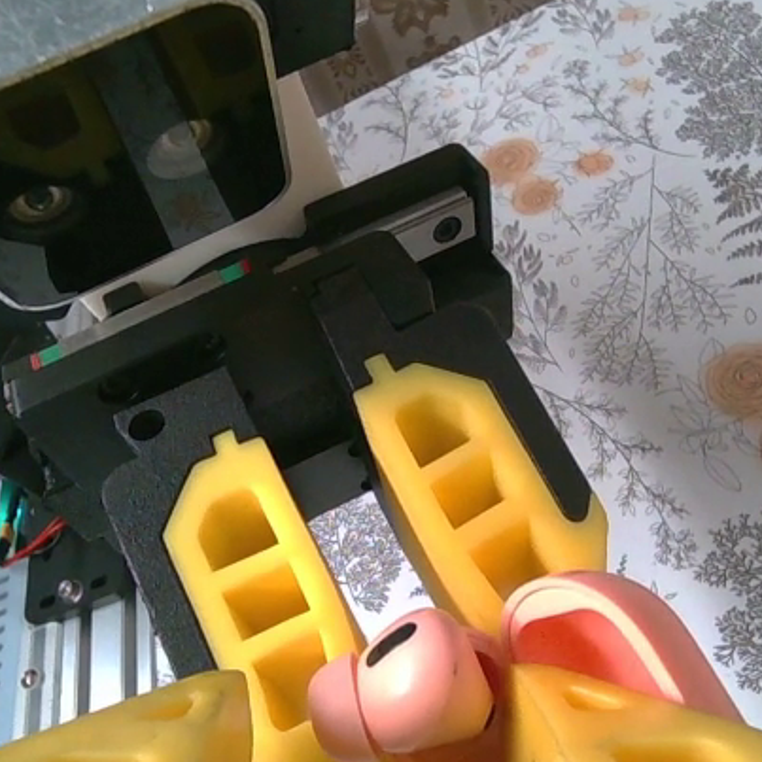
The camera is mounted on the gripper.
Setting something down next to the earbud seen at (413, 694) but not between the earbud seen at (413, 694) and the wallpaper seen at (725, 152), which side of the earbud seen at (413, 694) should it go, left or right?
left
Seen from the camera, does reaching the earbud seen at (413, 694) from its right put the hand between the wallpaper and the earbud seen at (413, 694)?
yes
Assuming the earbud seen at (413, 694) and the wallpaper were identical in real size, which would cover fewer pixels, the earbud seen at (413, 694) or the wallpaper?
the wallpaper
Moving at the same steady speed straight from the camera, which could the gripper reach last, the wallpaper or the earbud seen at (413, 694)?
the wallpaper
